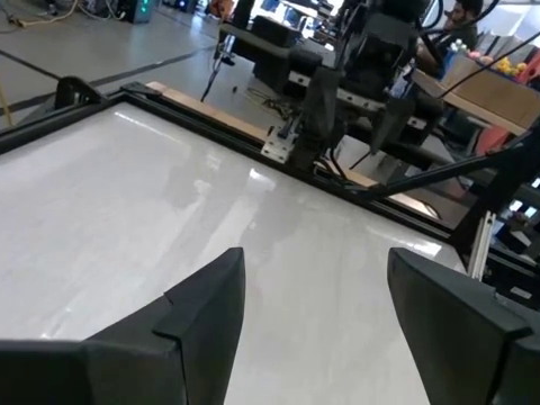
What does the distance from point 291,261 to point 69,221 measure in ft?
0.920

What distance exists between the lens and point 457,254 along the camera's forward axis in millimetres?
656

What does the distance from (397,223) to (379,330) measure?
0.285 meters

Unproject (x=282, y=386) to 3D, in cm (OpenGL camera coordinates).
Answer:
(1.3, -17.8, -34.8)

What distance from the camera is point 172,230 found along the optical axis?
0.473 meters

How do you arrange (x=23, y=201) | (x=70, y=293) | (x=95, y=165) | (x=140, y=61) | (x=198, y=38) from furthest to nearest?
(x=198, y=38)
(x=140, y=61)
(x=95, y=165)
(x=23, y=201)
(x=70, y=293)

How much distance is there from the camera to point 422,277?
3.34 inches

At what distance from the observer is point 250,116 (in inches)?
118.22

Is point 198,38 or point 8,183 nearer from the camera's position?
point 8,183

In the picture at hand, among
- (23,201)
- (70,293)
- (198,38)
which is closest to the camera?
(70,293)

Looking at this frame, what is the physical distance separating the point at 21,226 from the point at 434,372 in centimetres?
43.2

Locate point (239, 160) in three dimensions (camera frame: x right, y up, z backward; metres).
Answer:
(-0.057, 0.078, -0.684)

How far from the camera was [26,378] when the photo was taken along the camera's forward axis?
0.123 ft

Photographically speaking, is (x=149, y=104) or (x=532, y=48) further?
(x=532, y=48)

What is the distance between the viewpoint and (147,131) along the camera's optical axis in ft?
2.140

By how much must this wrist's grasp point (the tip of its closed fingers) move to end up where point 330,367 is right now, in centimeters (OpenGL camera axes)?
(5.1, -15.8, -27.8)

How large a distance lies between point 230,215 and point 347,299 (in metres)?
0.205

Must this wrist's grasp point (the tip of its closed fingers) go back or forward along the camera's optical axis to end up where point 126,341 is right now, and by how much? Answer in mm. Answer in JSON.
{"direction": "back", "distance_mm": 50}

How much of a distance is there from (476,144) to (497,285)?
79.17 inches

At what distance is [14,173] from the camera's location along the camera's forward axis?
45.0 centimetres

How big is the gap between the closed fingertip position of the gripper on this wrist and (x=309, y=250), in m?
0.441

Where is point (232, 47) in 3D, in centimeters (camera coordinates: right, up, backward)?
(-10.0, 41.7, -98.7)

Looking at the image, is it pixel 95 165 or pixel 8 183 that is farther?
pixel 95 165

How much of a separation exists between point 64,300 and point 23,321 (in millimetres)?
36

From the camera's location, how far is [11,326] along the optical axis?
30.6 centimetres

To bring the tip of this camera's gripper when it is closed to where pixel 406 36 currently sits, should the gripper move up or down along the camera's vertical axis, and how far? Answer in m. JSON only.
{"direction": "up", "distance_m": 0.202}

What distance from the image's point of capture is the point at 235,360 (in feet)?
1.157
